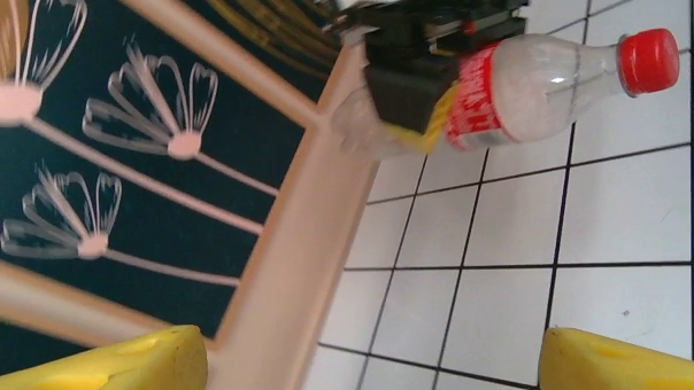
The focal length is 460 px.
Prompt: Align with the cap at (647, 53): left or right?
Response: That's right.

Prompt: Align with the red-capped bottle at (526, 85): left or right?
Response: That's right.

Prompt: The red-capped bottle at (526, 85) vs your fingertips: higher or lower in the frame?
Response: The red-capped bottle at (526, 85) is higher in the frame.

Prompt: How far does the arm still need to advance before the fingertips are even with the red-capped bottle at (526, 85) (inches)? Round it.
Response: The red-capped bottle at (526, 85) is 7in ahead.

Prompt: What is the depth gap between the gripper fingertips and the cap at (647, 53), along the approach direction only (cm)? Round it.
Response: Around 15cm forward.

